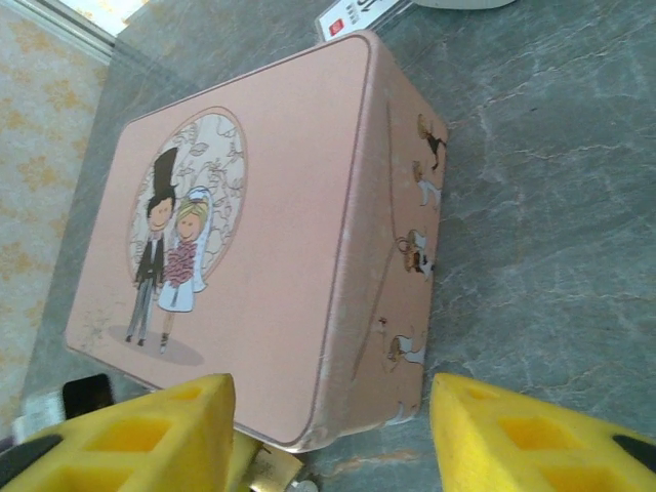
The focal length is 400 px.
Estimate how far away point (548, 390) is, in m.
0.174
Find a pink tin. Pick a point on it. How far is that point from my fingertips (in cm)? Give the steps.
Where the fingertips would meet: pixel (333, 393), depth ~ 9.3 cm
Pink tin: pixel (283, 274), depth ~ 17.0 cm
Ahead = object depth - fingertip depth = 17.0 - 9.3 = 7.7 cm
Right of the fingertips ~ -2.1 cm
Down from the fingertips ~ -2.2 cm
Straight-line distance = sqrt(ahead**2 + right**2 + down**2) = sqrt(7.7**2 + (-2.1)**2 + (-2.2)**2) = 8.3 cm
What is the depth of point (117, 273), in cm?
26.2
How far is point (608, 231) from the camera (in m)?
0.175
